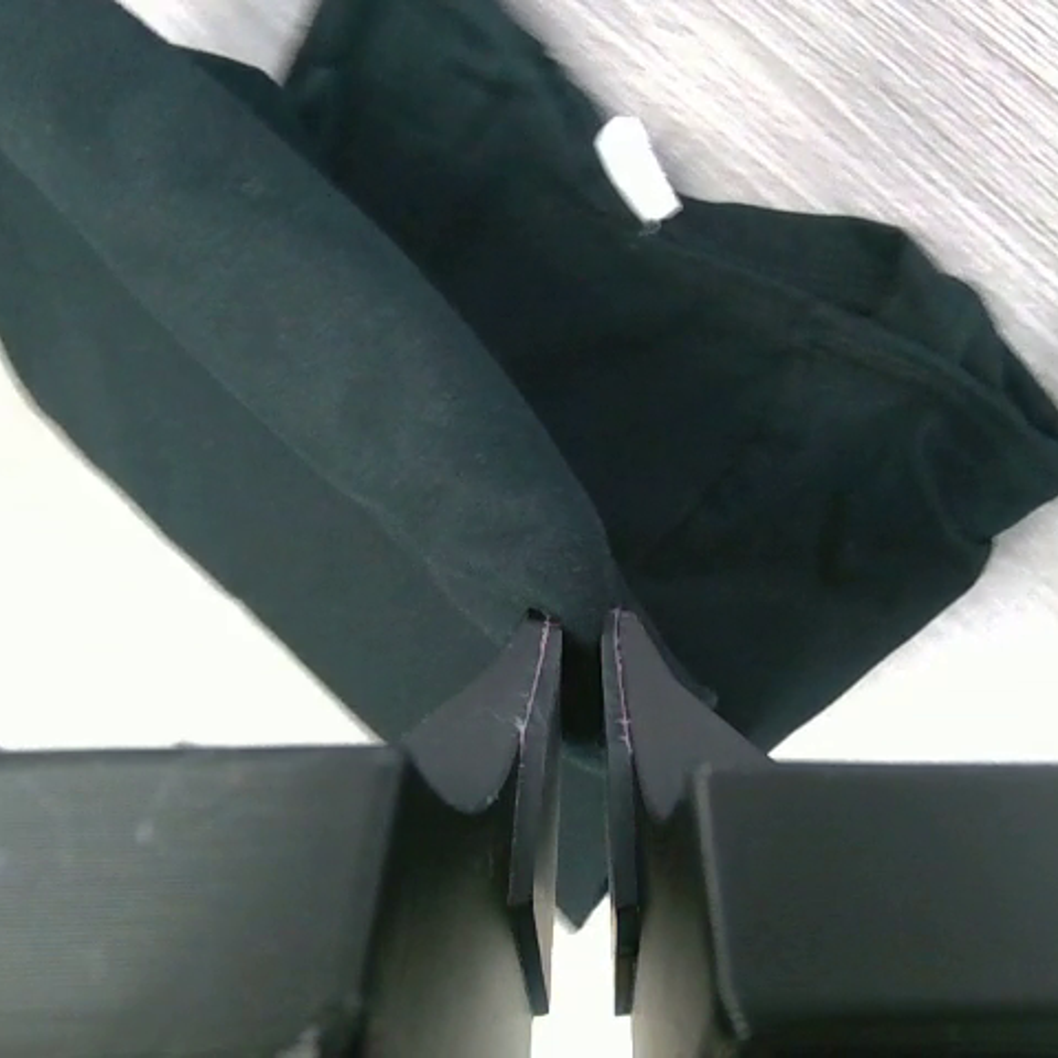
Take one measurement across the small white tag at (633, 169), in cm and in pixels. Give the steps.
Actual span ≈ 3.5 cm
Endpoints: (609, 119), (659, 223)
Span in the image = √((659 - 609)² + (223 - 119)²) = 115 px
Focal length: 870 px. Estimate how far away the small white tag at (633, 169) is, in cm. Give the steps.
Distance = focal length × actual span / span in the image = 870 × 3.5 / 115 = 26.5 cm
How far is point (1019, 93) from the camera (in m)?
0.246
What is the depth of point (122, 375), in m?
0.311
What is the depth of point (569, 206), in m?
0.274
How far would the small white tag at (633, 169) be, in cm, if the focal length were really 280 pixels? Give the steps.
Distance = focal length × actual span / span in the image = 280 × 3.5 / 115 = 8.5 cm
